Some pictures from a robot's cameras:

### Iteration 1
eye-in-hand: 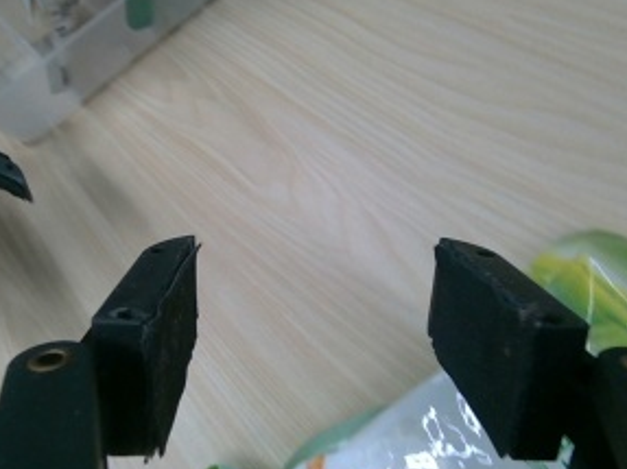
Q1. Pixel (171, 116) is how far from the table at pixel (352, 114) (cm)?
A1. 13.0 centimetres.

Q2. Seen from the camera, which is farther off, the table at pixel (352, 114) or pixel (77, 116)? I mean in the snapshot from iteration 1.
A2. Pixel (77, 116).

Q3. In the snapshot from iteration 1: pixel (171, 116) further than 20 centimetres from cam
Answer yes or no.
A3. Yes.


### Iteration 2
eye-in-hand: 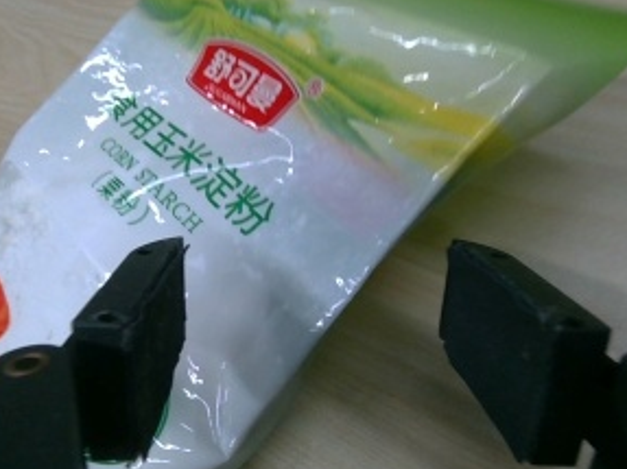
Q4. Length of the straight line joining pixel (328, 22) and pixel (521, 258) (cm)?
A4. 8.3 centimetres.

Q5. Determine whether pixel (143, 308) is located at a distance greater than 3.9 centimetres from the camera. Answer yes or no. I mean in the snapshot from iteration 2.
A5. Yes.

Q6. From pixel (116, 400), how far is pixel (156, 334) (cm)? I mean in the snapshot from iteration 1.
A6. 1.1 centimetres.


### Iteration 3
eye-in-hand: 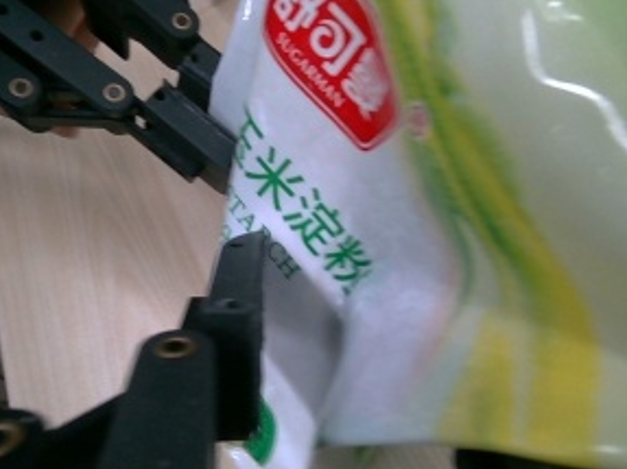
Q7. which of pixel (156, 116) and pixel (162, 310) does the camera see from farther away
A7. Pixel (162, 310).


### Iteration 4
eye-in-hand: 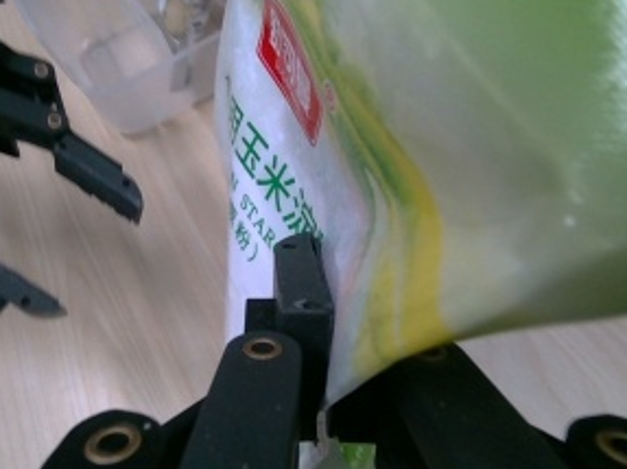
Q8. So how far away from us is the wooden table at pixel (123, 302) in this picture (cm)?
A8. 26.2 centimetres.

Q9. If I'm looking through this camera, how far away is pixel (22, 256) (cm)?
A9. 28.2 centimetres.

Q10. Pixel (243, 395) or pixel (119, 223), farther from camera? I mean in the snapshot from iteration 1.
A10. Pixel (119, 223).

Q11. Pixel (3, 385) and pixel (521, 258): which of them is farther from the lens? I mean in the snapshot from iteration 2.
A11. Pixel (521, 258).

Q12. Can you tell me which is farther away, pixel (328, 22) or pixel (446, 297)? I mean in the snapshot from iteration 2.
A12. Pixel (328, 22).

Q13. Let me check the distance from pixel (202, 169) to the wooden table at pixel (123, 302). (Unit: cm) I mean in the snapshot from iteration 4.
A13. 10.0 centimetres.

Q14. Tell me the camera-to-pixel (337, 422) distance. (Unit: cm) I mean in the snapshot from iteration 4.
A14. 8.0 centimetres.

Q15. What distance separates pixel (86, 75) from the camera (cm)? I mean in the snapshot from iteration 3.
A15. 12.1 centimetres.

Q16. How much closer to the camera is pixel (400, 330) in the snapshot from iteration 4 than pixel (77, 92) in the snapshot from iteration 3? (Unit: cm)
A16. 5.2 centimetres.

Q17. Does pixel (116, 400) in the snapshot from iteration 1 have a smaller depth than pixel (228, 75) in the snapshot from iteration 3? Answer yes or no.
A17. Yes.

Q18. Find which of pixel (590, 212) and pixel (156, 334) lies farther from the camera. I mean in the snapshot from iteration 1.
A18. Pixel (590, 212).

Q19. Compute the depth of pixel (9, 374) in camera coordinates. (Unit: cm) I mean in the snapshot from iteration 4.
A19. 24.3 centimetres.

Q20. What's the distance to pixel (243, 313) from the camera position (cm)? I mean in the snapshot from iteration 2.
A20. 9.1 centimetres.

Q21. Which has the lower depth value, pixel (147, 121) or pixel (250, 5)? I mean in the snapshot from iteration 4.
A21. Pixel (250, 5).

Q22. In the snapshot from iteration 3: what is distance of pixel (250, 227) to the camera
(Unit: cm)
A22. 11.7 centimetres.

